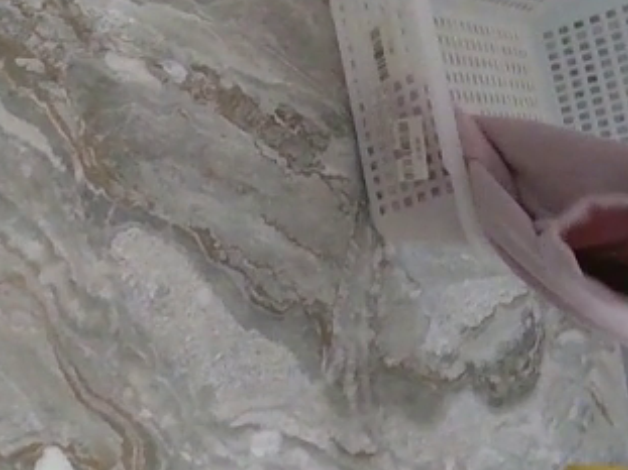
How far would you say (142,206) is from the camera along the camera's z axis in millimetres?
432

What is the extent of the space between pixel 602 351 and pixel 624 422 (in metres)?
0.068

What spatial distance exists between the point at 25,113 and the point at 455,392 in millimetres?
365

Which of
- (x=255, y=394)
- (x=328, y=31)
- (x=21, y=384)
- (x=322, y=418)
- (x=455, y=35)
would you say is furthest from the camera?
(x=455, y=35)

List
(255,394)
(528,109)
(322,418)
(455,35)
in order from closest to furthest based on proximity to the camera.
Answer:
(255,394), (322,418), (455,35), (528,109)

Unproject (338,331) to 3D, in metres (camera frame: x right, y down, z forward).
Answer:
(0.015, 0.062, 0.520)

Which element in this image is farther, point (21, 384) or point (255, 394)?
point (255, 394)

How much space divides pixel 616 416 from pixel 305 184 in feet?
1.330

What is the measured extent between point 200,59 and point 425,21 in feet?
0.446

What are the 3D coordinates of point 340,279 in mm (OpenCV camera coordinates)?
(16, 29, 531)

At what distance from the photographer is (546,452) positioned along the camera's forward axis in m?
0.658

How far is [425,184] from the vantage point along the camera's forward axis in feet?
1.620

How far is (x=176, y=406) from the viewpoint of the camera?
0.423m

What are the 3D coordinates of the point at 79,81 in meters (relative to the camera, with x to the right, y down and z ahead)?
(-0.127, -0.083, 0.418)

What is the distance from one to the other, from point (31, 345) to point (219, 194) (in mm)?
150

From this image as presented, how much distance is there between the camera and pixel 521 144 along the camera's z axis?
17.82 inches

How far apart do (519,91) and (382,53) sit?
10.00 inches

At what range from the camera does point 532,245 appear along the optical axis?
41.1cm

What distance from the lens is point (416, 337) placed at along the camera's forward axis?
573mm

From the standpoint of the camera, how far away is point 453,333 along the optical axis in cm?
60.4

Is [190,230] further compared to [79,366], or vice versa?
[190,230]

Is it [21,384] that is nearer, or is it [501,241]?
[21,384]

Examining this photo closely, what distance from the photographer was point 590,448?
70.5 centimetres
